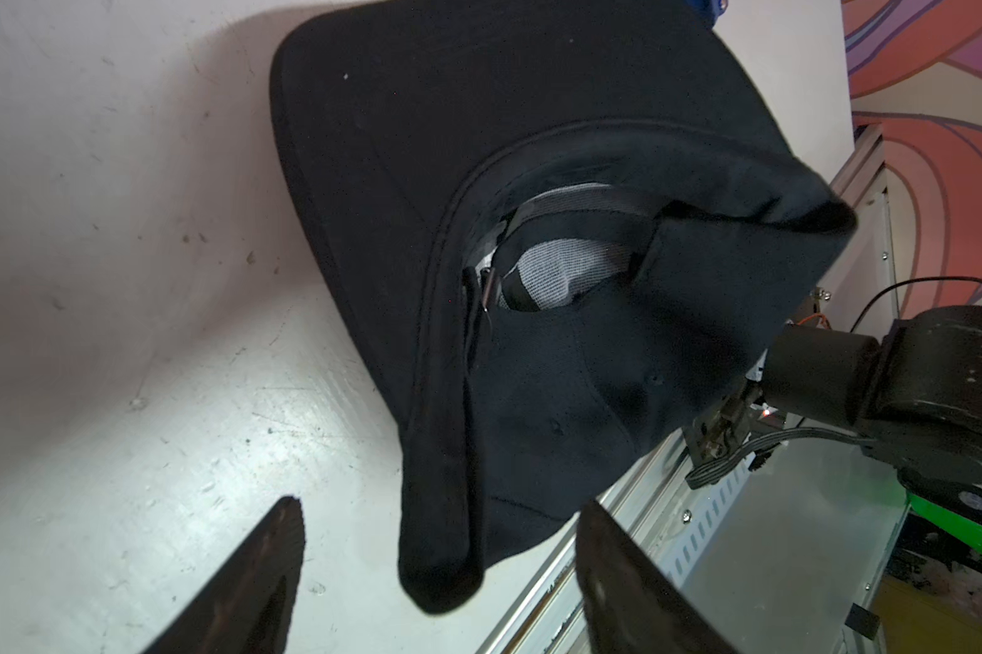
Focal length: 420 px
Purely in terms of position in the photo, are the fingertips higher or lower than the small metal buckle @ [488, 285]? Lower
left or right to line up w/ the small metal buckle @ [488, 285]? Right
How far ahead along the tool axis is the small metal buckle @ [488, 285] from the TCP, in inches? Approx. 2.9 in
